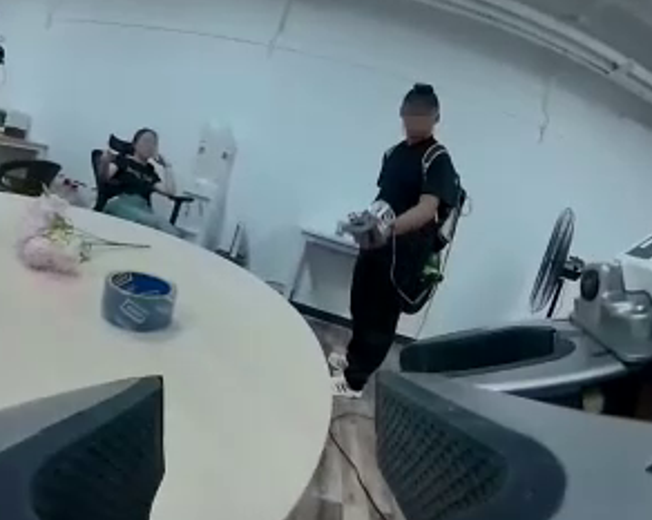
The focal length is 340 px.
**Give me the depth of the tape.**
About 1 ft

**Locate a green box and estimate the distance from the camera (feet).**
Not visible

